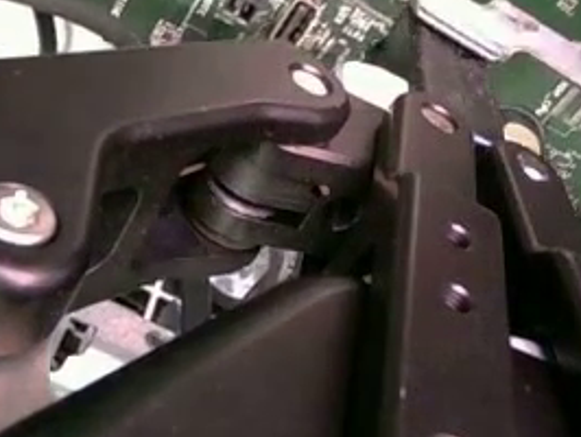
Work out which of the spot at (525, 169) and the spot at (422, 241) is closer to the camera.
the spot at (422, 241)
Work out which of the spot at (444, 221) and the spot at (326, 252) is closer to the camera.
the spot at (444, 221)
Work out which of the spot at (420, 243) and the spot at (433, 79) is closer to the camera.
the spot at (420, 243)
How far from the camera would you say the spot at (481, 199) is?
around 12.6 cm
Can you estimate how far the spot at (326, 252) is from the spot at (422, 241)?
around 3.1 cm
